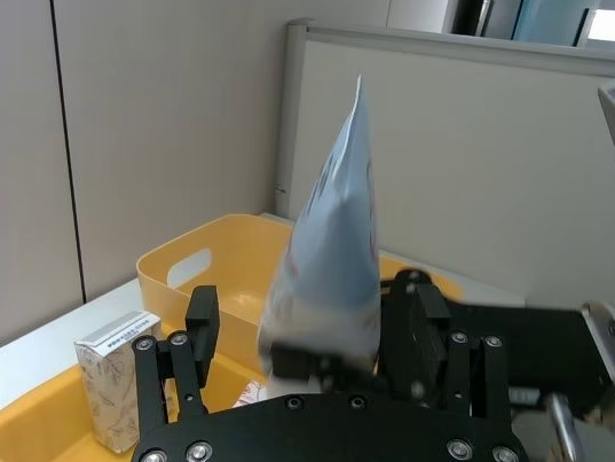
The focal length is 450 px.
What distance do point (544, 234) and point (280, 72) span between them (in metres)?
0.46

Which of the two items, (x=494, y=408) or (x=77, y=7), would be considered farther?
(x=77, y=7)

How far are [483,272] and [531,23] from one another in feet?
5.29

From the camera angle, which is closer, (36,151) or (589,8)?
(36,151)

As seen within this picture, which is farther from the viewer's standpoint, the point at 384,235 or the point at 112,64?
the point at 384,235

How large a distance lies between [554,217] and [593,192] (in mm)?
55

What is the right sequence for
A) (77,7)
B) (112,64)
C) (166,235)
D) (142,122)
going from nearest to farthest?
(77,7) < (112,64) < (142,122) < (166,235)

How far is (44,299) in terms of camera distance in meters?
0.47

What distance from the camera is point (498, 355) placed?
0.14 meters

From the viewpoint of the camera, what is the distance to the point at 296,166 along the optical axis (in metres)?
0.79

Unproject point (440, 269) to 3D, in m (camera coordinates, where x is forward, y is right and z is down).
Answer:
(0.709, 0.208, 0.061)

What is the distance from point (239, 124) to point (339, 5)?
30.5cm

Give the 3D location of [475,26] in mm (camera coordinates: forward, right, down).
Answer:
(1874, 690, -835)

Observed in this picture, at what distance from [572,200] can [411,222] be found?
220 mm

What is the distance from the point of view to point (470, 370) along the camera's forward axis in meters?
0.14

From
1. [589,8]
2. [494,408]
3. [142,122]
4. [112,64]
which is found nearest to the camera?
[494,408]

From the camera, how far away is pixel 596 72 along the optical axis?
0.54m

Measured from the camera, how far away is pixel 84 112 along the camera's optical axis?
433 mm

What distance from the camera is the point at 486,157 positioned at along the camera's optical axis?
2.061ft

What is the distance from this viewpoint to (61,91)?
1.336ft

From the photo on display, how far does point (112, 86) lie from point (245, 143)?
0.27 meters

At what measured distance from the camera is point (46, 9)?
37.3cm

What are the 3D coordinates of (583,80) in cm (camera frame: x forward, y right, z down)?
(54.4, 33.0, -17.9)
